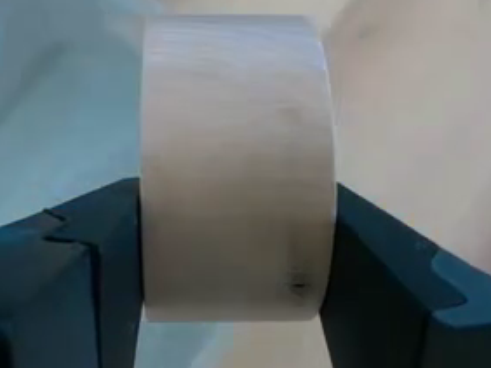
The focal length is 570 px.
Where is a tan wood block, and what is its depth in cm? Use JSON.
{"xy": [235, 140], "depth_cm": 9.7}
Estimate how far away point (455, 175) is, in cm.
23.2
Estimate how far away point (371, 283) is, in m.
0.07
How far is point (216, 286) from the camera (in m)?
0.10
